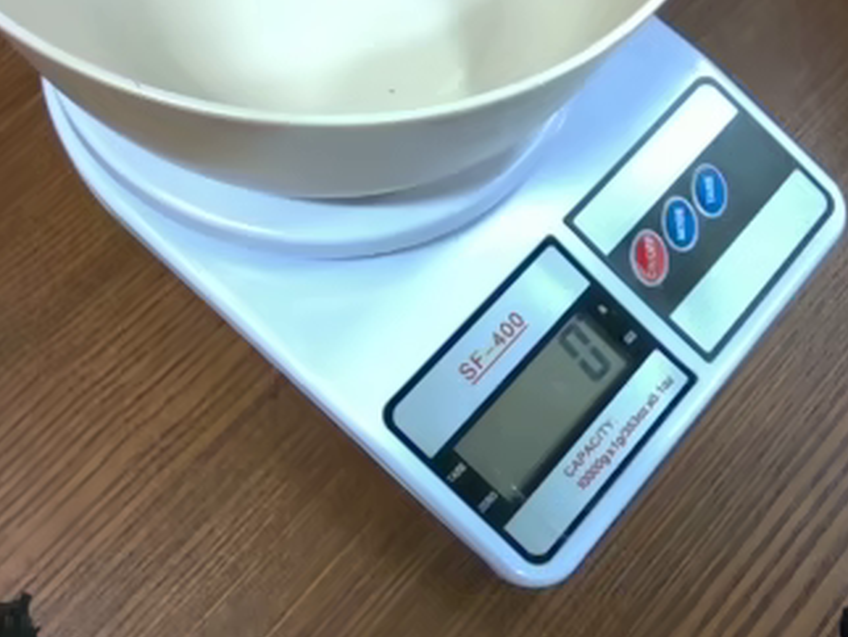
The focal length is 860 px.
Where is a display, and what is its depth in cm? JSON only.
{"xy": [506, 446], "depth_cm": 21.6}
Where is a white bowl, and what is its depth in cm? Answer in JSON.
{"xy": [333, 35], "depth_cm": 21.7}
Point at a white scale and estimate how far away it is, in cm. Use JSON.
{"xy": [514, 317], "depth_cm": 22.3}
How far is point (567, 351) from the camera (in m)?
0.224
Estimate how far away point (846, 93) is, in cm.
28.4
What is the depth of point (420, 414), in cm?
21.3
